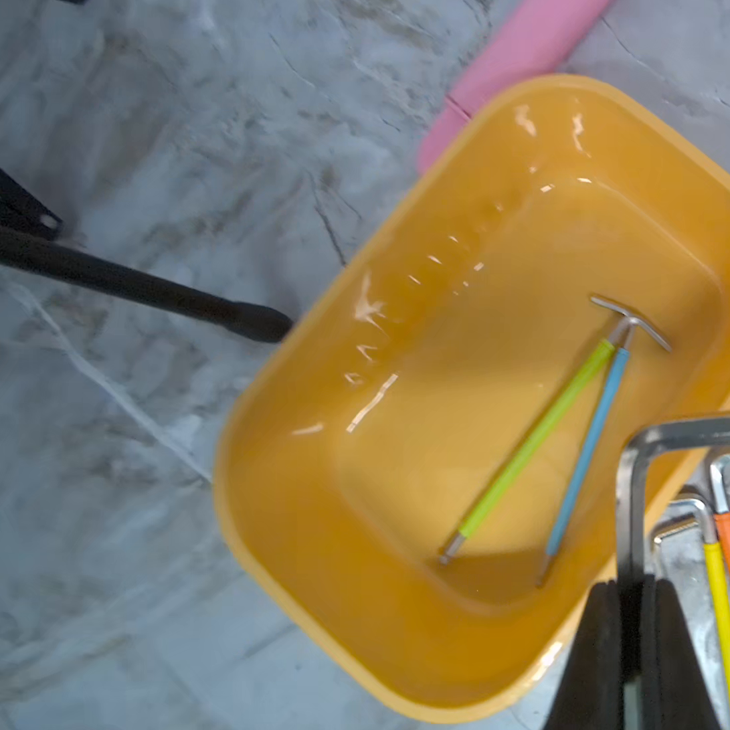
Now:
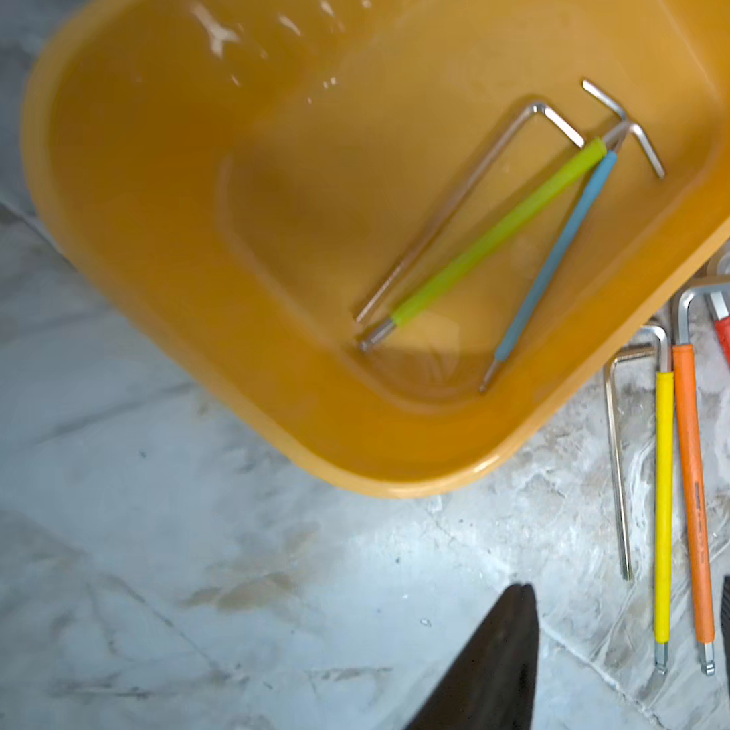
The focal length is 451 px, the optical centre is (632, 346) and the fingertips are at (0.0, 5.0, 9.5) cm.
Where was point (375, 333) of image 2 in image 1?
[450, 546]
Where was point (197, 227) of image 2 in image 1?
[323, 490]
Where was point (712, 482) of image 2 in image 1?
out of view
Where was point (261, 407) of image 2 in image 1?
[354, 655]
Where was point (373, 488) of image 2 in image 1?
[445, 716]
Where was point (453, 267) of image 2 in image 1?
[505, 475]
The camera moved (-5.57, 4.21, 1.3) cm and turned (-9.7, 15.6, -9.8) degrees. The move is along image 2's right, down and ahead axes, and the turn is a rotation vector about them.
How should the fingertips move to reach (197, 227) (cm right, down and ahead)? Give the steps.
In image 1: (323, 490)
Lens distortion: small, but non-square pixels can throw off triangulation
Estimated depth ≈ 16.8 cm
Right of the camera ≈ -16.3 cm
Down from the camera ≈ -4.2 cm
From the fingertips = (right, down, depth) - fingertips = (-16.3, -4.2, 16.8) - (0.0, 5.0, 9.5) = (-16.3, -9.2, 7.3) cm
Between the fingers? no
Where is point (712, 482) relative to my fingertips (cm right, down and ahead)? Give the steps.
In image 1: out of view, so can't triangulate
Estimated depth ≈ 25.6 cm
Right of the camera ≈ 4.5 cm
Down from the camera ≈ 7.2 cm
From the fingertips = (right, down, depth) - fingertips = (4.5, 7.2, 25.6) - (0.0, 5.0, 9.5) = (4.5, 2.2, 16.1) cm
Between the fingers? no
